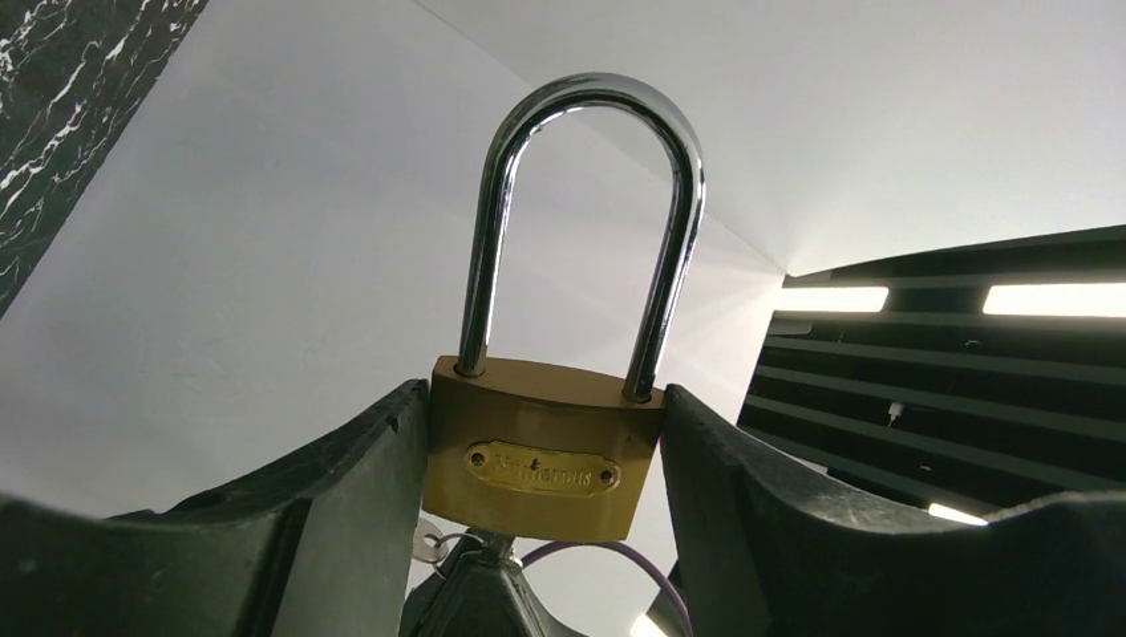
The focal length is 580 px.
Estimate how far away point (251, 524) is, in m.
0.061
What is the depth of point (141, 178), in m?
0.701
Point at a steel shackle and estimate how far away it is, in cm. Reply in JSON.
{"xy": [588, 89], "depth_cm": 11.2}
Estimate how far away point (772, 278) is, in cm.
101.8
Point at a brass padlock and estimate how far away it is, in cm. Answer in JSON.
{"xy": [545, 431], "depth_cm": 13.1}
